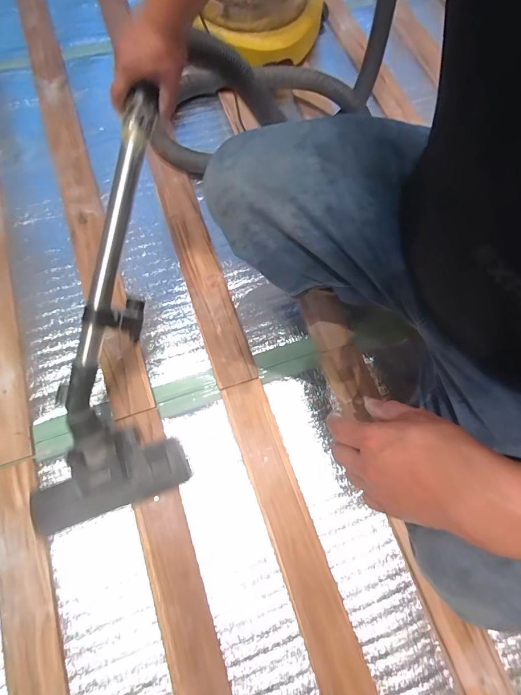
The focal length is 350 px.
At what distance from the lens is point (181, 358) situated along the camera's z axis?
2.291 feet

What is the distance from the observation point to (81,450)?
544 millimetres

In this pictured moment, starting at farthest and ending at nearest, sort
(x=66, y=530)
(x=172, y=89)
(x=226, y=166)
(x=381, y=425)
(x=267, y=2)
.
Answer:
(x=267, y=2)
(x=66, y=530)
(x=172, y=89)
(x=226, y=166)
(x=381, y=425)

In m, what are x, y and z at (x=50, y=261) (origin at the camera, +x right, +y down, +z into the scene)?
(-0.465, -0.191, 0.762)

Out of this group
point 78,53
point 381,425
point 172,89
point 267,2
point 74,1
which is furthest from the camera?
point 74,1

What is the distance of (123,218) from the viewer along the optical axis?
0.525 meters

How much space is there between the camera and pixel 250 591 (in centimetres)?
58.6

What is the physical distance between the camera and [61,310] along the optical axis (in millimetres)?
724

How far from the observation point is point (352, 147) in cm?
39.2

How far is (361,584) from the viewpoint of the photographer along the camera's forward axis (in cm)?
59.0

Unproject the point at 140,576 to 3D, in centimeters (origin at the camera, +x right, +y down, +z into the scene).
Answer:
(-20.1, 38.4, 58.1)

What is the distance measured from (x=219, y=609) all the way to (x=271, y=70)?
120.8 centimetres

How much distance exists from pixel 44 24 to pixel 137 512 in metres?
1.327

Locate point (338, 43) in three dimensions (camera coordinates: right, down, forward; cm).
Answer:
(23.4, -91.5, 104.1)

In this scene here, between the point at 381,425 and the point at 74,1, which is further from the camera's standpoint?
the point at 74,1

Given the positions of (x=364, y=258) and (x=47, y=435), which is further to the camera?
(x=47, y=435)

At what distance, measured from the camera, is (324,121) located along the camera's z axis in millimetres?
404

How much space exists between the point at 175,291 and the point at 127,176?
279 mm

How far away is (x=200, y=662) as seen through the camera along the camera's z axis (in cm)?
53.8

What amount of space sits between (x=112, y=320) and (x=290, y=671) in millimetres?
626

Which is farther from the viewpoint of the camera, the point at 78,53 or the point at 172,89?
the point at 78,53

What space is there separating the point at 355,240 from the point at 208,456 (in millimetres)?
455

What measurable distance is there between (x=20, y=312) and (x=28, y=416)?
0.225 meters
